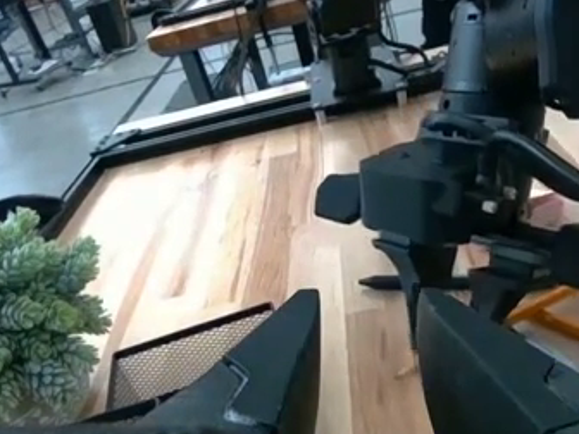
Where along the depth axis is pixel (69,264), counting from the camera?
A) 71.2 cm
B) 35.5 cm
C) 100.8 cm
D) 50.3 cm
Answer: B)
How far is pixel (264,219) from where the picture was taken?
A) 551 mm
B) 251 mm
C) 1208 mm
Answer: A)
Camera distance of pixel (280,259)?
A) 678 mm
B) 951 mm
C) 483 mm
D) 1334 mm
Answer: C)
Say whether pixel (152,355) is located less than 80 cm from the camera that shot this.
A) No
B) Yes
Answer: B)
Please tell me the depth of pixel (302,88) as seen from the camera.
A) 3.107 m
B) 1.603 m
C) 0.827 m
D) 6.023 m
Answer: C)
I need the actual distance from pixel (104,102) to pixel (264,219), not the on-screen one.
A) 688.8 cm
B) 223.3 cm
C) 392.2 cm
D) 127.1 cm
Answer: C)
